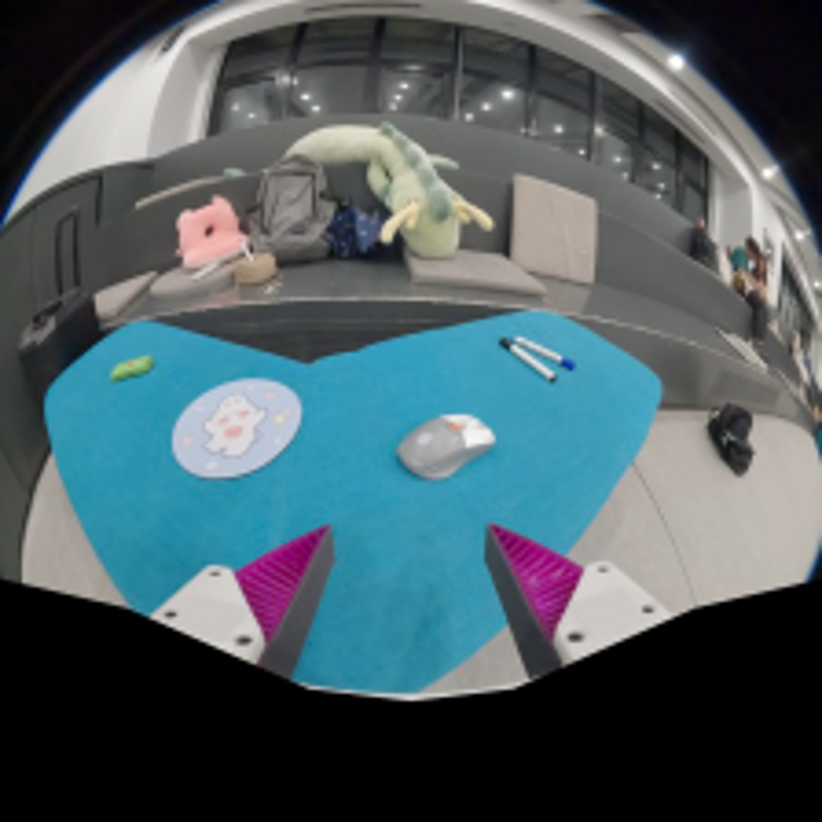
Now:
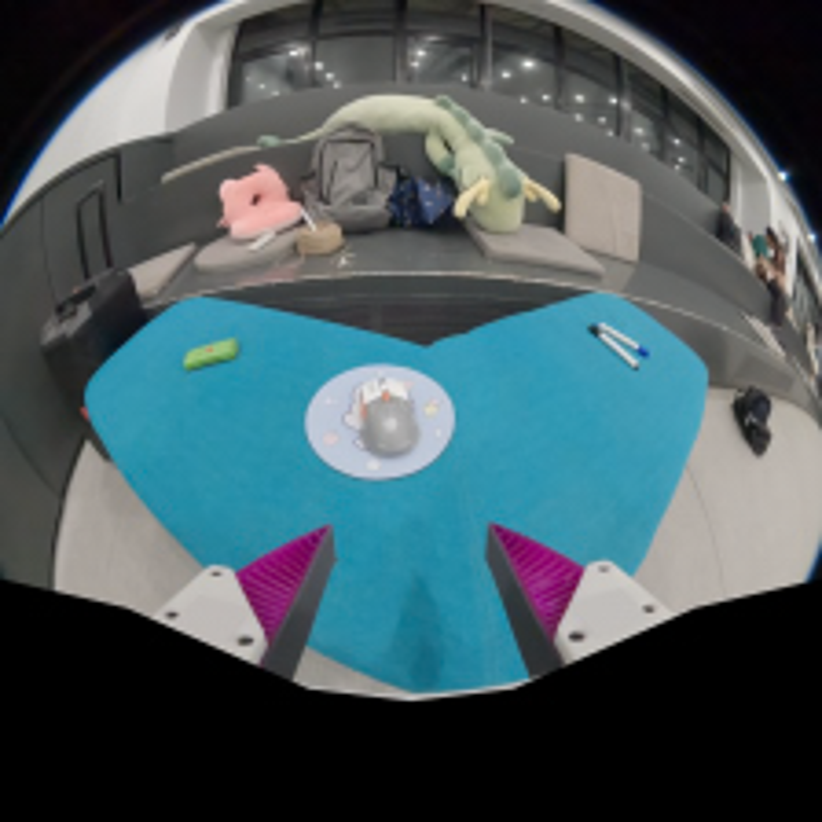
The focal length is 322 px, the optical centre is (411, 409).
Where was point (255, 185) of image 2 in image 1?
[208, 217]
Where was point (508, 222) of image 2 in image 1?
[442, 246]
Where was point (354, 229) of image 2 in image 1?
[292, 259]
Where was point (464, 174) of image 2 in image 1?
[394, 199]
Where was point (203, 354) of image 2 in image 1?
[126, 367]
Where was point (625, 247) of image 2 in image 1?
[579, 269]
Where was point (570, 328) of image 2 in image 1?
[478, 343]
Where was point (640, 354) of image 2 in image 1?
[562, 365]
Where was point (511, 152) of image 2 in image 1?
[451, 176]
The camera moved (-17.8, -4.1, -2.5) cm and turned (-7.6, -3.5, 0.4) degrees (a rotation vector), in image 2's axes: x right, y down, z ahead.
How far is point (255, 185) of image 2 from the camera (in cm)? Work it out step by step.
In image 1: (208, 217)
Lens distortion: too large to triangulate
Depth ≈ 87.3 cm
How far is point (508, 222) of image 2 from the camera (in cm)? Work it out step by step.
In image 1: (442, 246)
Lens distortion: too large to triangulate
Depth ≈ 94.3 cm
